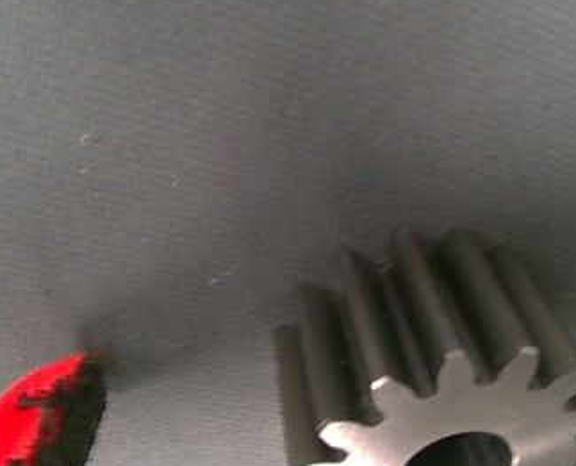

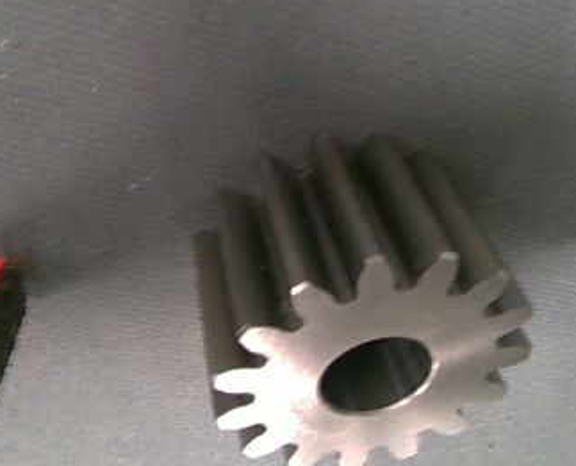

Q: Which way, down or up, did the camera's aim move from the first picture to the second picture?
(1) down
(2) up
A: 1
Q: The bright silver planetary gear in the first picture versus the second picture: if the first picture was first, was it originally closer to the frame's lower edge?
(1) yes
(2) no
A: 1
